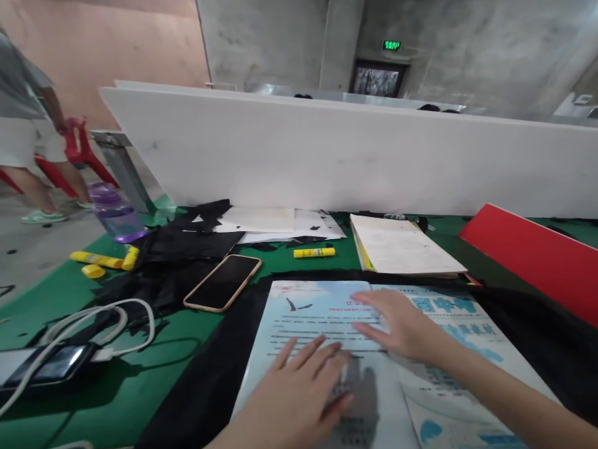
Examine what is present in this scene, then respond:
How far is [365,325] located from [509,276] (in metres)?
0.489

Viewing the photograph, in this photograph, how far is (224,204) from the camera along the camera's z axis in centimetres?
75.2

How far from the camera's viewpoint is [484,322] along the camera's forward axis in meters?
0.351

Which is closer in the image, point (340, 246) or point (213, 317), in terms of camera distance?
point (213, 317)

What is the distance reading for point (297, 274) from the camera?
45.5cm

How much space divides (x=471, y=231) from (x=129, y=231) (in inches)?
36.26

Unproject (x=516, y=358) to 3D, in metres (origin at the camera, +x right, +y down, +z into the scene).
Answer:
(0.329, 0.267, 0.295)

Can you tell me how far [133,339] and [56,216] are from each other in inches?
92.00

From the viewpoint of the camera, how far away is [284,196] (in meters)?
0.726

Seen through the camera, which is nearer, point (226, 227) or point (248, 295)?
point (248, 295)

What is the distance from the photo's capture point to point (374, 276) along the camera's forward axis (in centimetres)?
45.2

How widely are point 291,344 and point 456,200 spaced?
82.1 cm

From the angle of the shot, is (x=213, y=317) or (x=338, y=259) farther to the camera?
(x=338, y=259)

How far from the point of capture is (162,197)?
82.7cm

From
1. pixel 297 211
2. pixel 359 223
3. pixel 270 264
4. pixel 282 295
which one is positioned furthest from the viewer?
pixel 297 211

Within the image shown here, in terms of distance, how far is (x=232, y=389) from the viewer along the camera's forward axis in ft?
0.889

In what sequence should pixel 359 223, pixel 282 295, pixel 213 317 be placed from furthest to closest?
pixel 359 223 → pixel 282 295 → pixel 213 317

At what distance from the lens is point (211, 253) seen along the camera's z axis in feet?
1.686

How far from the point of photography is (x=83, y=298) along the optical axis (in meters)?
0.406

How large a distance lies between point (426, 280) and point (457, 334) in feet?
0.475

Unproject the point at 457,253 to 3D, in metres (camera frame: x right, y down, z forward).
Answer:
(0.451, 0.108, 0.587)

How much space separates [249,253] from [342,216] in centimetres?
37.7

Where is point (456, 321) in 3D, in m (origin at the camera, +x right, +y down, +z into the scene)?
(0.275, 0.225, 0.354)
